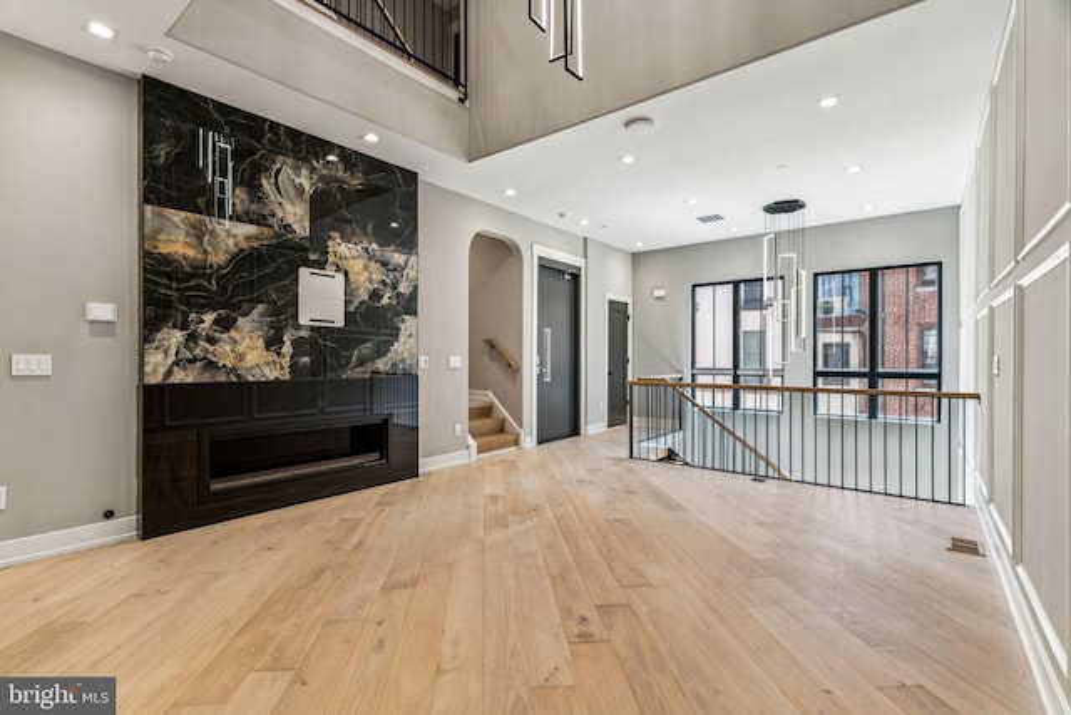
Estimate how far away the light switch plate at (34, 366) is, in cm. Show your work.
Edges: (10, 365), (52, 365)
True size ≈ 25.6 cm
Apparent size = 52 - 10 = 42 px
Focal length ≈ 490 px
Distance = focal length × true size / apparent size = 490 × 25.6 / 42 = 298.7 cm
